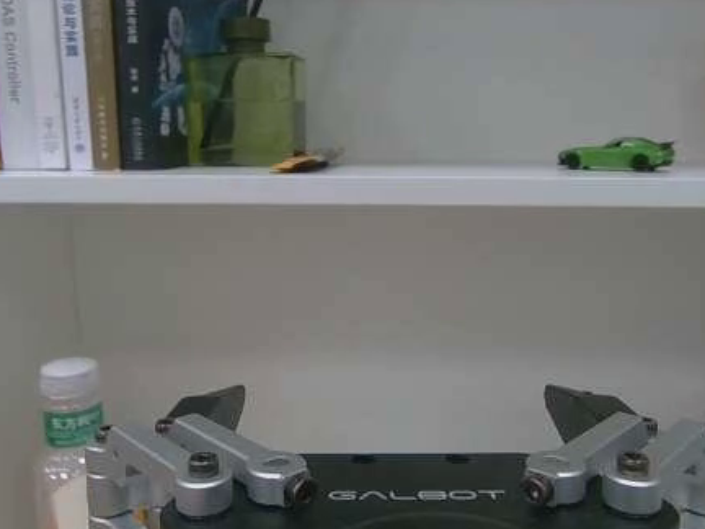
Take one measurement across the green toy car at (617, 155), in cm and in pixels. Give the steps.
Actual span ≈ 8.1 cm
Opposite edges: (558, 155), (674, 155)
Apparent span = 674 − 558 = 116 px
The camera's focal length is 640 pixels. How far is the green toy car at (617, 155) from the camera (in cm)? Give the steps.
Depth = focal length × actual span / apparent span = 640 × 8.1 / 116 = 44.7 cm
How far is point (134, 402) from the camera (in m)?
0.69
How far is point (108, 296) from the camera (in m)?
0.68
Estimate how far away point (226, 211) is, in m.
0.66
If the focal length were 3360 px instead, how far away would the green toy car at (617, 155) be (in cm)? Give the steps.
Depth = focal length × actual span / apparent span = 3360 × 8.1 / 116 = 234.6 cm
